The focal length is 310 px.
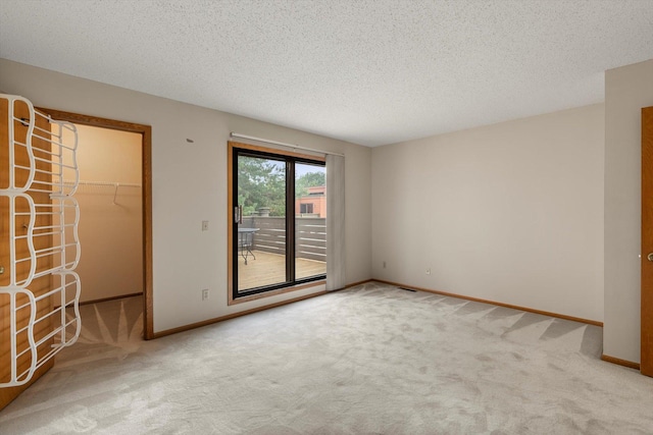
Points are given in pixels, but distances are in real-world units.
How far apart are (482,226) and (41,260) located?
484 centimetres

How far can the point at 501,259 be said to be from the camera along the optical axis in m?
4.17

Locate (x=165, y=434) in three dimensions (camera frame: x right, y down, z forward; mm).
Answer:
(-917, 1241, 1766)

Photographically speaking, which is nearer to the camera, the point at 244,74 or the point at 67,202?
the point at 244,74

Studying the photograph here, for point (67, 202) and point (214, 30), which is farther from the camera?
point (67, 202)

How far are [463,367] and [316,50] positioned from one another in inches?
108

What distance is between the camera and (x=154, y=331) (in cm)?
314

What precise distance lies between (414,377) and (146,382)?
202 centimetres

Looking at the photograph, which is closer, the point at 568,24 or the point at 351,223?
the point at 568,24

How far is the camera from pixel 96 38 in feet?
7.02

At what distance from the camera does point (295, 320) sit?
11.9 feet

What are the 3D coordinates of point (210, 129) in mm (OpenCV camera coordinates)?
(-1341, -1016, 3582)

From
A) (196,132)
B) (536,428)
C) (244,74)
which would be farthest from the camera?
(196,132)

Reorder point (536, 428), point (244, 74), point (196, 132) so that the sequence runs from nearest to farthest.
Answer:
point (536, 428) < point (244, 74) < point (196, 132)

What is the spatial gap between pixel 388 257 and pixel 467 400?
345 cm

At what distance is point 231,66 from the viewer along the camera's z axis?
255 centimetres

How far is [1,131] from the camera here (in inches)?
78.2

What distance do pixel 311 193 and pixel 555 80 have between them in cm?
329

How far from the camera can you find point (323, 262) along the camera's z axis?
5.08m

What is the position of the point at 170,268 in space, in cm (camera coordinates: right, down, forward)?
(-165, 54, 328)

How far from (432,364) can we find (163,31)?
3.18m

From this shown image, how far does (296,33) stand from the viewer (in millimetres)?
2074

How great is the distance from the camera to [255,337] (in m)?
3.13
